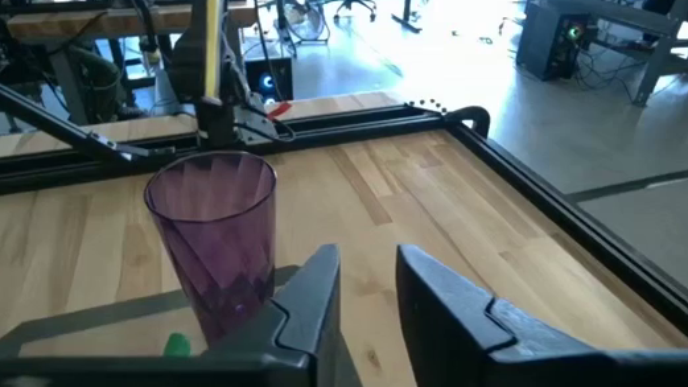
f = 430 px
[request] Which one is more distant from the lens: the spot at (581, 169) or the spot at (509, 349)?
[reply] spot at (581, 169)
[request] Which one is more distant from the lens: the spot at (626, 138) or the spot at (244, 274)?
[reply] spot at (626, 138)
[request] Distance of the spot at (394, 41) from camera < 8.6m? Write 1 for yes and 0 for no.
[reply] 1
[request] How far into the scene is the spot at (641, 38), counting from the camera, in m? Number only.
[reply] 3.13
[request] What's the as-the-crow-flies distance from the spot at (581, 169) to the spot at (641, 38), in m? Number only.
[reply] 1.68
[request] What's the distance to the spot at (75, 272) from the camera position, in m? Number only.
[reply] 0.44
